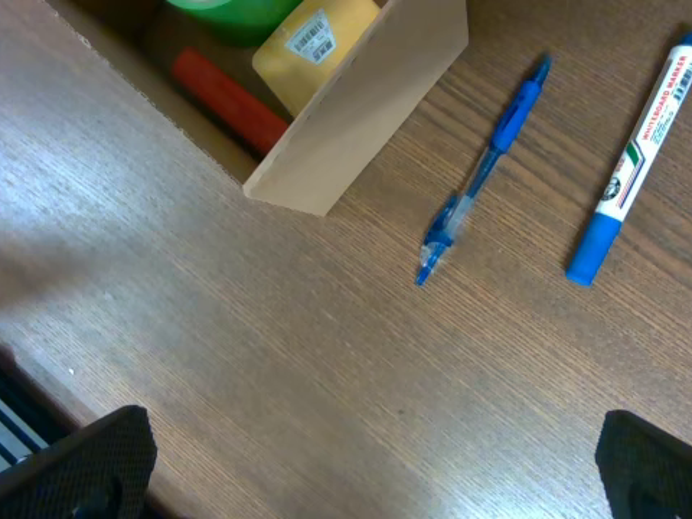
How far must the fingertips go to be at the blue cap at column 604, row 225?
Looks like 19.8 centimetres.
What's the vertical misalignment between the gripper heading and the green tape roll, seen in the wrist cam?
That's 8.4 centimetres up, gripper frame.
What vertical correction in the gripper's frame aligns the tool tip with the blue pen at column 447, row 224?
Shift 2.3 centimetres down.
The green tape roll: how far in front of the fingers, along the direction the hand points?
Something like 22.9 centimetres.
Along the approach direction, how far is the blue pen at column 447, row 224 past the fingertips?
18.1 centimetres in the pointing direction.
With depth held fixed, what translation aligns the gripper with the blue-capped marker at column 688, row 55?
Go 15.6 centimetres right and 6.7 centimetres up.
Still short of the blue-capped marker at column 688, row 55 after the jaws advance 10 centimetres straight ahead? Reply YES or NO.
YES.
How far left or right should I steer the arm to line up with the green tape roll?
From here, 8.0 centimetres left.
